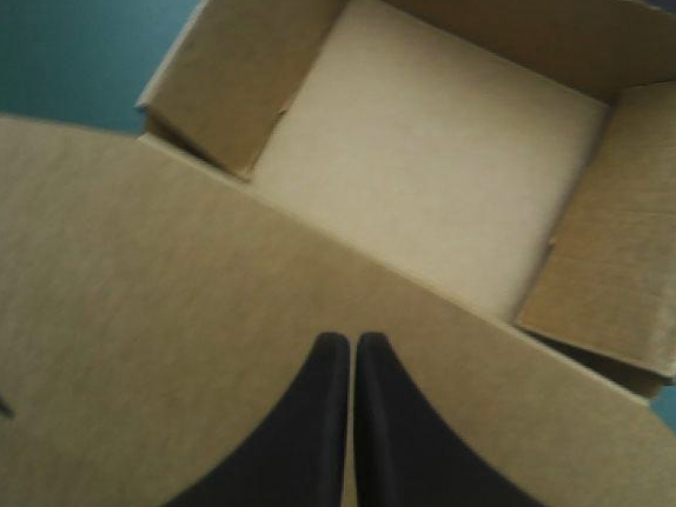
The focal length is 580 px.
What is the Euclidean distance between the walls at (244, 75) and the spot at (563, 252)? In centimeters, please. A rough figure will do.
Around 22 cm.

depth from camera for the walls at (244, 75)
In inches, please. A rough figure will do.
13 in from the camera.

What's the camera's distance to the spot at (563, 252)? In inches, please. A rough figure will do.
It's roughly 14 in from the lens.

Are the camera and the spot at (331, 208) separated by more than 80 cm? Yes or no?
No.

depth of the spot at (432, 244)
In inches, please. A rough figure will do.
Its depth is about 15 in.

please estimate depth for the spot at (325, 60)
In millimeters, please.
I'd say 410 mm.

